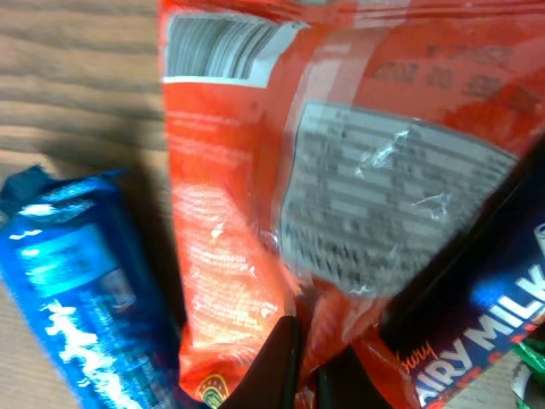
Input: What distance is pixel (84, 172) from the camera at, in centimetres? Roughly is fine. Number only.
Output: 15
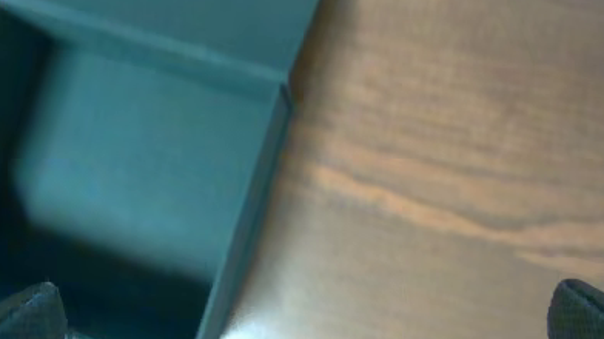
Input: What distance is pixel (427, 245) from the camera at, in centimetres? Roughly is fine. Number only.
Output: 36
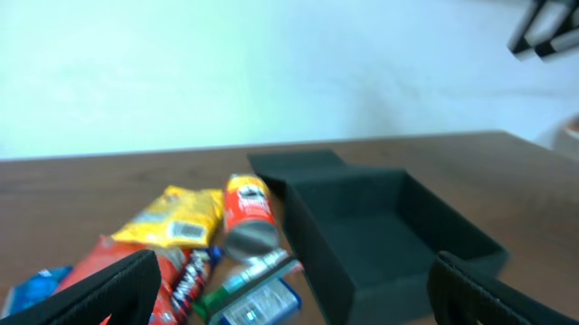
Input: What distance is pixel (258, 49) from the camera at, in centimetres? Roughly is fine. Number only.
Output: 62
